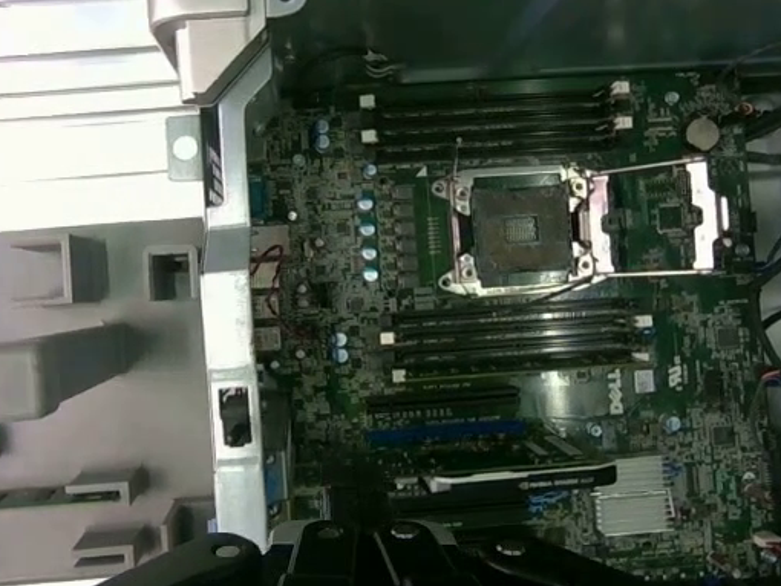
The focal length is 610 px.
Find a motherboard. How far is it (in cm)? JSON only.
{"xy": [501, 270], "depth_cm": 35.7}
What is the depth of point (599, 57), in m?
0.34
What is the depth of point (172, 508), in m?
0.35
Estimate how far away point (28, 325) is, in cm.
36.4
